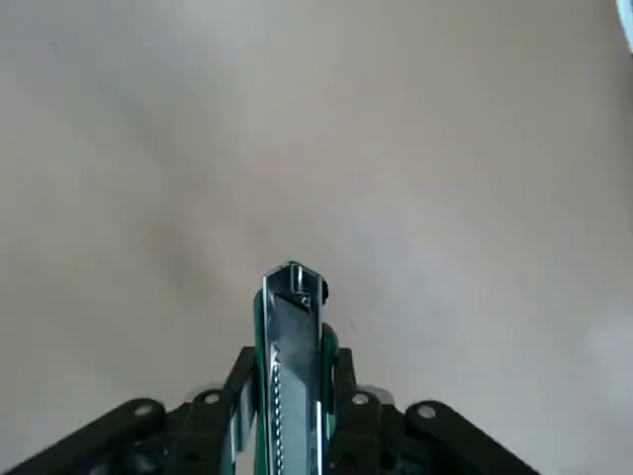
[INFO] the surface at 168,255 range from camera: 30 centimetres
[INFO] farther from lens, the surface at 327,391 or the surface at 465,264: the surface at 465,264
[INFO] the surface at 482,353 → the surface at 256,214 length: 26 centimetres
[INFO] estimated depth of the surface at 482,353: 37 centimetres
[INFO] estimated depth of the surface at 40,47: 24 centimetres
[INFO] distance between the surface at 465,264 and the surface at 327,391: 24 centimetres
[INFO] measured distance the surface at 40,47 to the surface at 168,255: 16 centimetres
